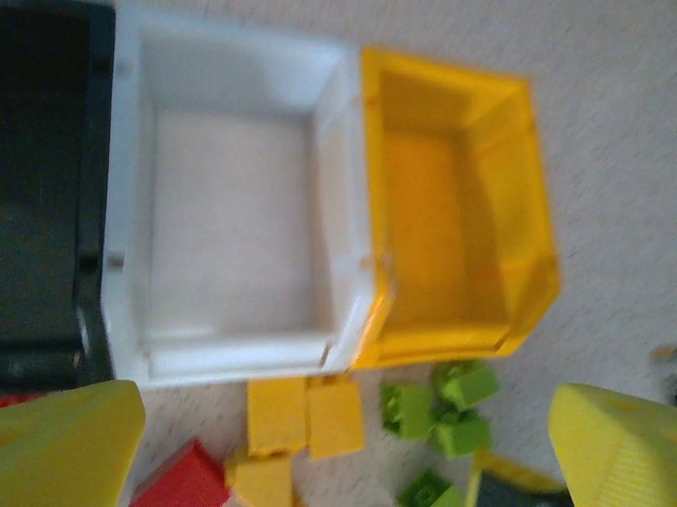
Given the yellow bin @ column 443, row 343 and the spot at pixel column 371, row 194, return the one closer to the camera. the spot at pixel column 371, row 194
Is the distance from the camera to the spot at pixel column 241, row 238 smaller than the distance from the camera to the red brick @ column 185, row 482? no
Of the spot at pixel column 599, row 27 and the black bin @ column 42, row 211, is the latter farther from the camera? no
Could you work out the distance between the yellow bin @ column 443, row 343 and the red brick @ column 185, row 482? around 162 millimetres
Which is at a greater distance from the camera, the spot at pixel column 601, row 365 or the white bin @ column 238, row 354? the spot at pixel column 601, row 365
